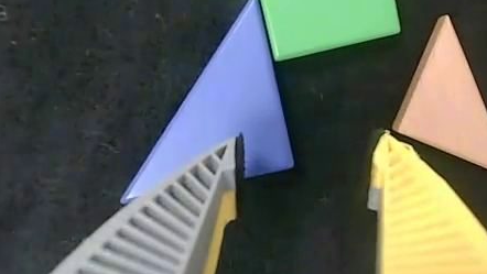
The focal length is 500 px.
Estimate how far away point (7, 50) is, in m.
0.14
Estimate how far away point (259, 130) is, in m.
0.13
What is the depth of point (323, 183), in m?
0.14
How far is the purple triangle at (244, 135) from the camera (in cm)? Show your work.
True span ≈ 3.4 cm
Endpoints: (185, 97), (292, 166)
Span in pixels = sqrt((292 - 185)^2 + (166 - 97)^2) = 127 px
Distance from the camera = focal length * true span / span in pixels = 500 * 3.4 / 127 = 13.4 cm
